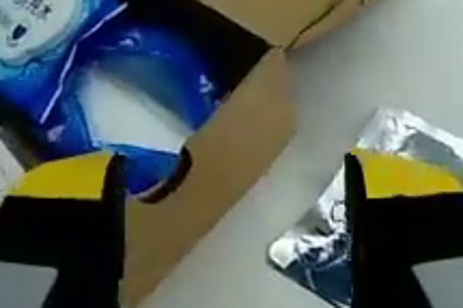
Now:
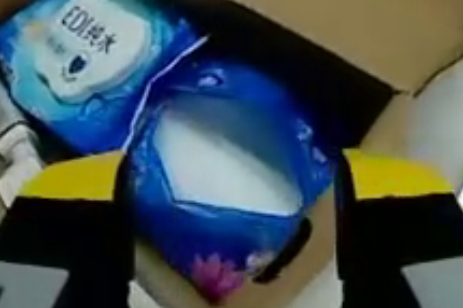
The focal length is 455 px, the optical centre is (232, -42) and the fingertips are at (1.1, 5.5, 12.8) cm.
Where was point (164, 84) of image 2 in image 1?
[89, 45]
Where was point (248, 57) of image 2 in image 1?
[161, 21]
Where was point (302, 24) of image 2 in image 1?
out of view
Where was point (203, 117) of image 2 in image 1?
[121, 72]
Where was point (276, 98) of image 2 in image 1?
[181, 54]
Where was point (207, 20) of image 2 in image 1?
out of view
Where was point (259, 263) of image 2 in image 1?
[151, 190]
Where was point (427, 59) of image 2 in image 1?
[308, 20]
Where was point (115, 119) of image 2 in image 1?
[47, 76]
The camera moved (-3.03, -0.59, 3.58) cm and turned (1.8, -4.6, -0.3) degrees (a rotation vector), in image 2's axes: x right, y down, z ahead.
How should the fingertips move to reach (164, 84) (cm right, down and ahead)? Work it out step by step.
Same point in image 1: (89, 45)
Lens distortion: too large to triangulate
Depth by eye ≈ 23.4 cm
Right of the camera ≈ -3.6 cm
Down from the camera ≈ 6.8 cm
Offset = (right, down, depth) − fingertips = (-3.6, 6.8, 23.4) − (1.1, 5.5, 12.8) = (-4.7, 1.3, 10.6) cm
Would closing now pinch that exact spot? no
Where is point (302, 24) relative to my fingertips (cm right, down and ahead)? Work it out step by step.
Same point in image 1: out of view, so can't triangulate
Depth by eye ≈ 20.3 cm
Right of the camera = (x − centre x) × depth / focal length = (302 − 232) × 20.3 / 455 = 3.1 cm
Down from the camera = (y − centre y) × depth / focal length = (24 − (-42)) × 20.3 / 455 = 2.9 cm
Offset = (right, down, depth) − fingertips = (3.1, 2.9, 20.3) − (1.1, 5.5, 12.8) = (2.0, -2.6, 7.5) cm
Would closing now pinch that exact spot? no
